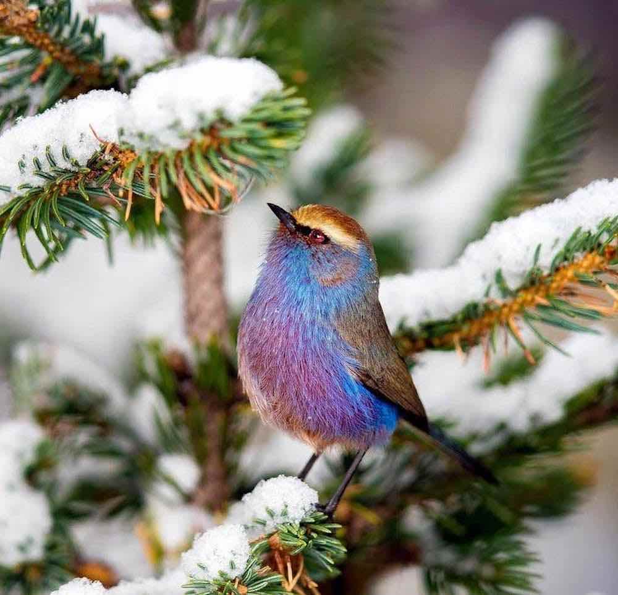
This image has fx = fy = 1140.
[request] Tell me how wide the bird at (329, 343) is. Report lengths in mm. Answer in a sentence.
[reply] The physical width of the bird at (329, 343) comes out to 41 millimetres.
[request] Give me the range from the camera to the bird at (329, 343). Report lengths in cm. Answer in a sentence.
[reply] The camera sees the bird at (329, 343) at a depth of 30.0 centimetres.
